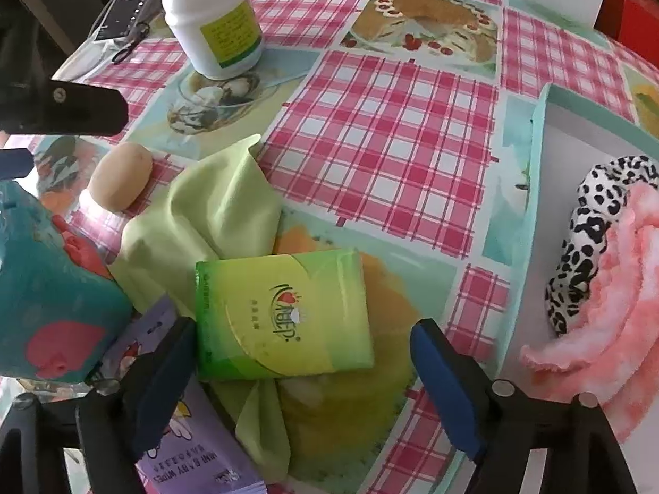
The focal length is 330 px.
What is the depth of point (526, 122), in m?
0.156
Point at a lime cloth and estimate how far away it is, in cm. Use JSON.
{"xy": [212, 214], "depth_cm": 16.4}
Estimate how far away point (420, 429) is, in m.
0.110
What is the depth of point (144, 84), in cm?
24.3
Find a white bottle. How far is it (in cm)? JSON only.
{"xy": [212, 12], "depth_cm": 16.5}
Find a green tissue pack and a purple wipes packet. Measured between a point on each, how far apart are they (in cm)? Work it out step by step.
Green tissue pack: at (284, 315), depth ≈ 11.3 cm
Purple wipes packet: at (196, 458), depth ≈ 10.5 cm
Offset in the image plane ≈ 7.3 cm
Depth offset = 11.3 − 10.5 = 0.8 cm
Straight-line distance = √(offset in the image plane² + depth offset²) = √(7.3² + 0.8²) = 7.3 cm
